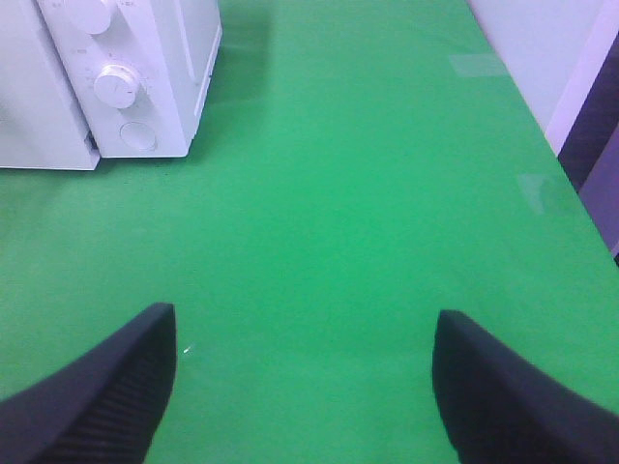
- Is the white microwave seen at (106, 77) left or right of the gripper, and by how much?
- left 17.3cm
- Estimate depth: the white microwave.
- about 43.2cm
